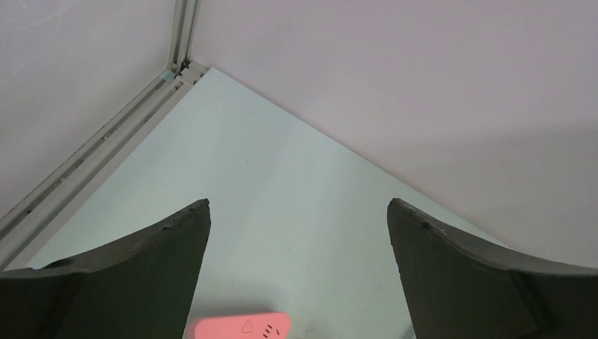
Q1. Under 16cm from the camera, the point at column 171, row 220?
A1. Yes

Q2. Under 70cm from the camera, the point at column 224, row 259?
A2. Yes

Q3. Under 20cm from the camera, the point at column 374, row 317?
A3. No

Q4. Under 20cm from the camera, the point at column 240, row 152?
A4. No

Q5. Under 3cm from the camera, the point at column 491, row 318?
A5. No

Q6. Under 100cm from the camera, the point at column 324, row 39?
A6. Yes

